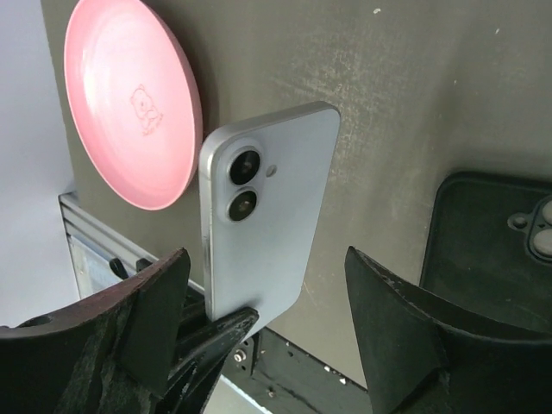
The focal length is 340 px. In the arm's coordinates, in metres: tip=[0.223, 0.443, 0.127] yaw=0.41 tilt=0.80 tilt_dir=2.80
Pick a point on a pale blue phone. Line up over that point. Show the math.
Pale blue phone: at (263, 224)
Going straight down, the gripper lands at: (316, 224)
Gap right in the image: about -0.006 m
Gap up in the image: about 0.011 m
Image right, in the arm's axes = (cos(yaw), sin(yaw)) = (cos(0.41), sin(0.41)) = (0.917, 0.399)
Image up, in the arm's axes = (-sin(yaw), cos(yaw)) = (-0.399, 0.917)
Move = gap right * image right + gap up * image up = -0.006 * (0.917, 0.399) + 0.011 * (-0.399, 0.917) = (-0.010, 0.008) m
New position = tip + move = (0.223, 0.443) + (-0.010, 0.008) = (0.213, 0.451) m
Distance to move = sqrt((-0.010)^2 + 0.008^2) = 0.013 m
Lined up before the move (within 0.02 m)? 0.013 < 0.02, so yes
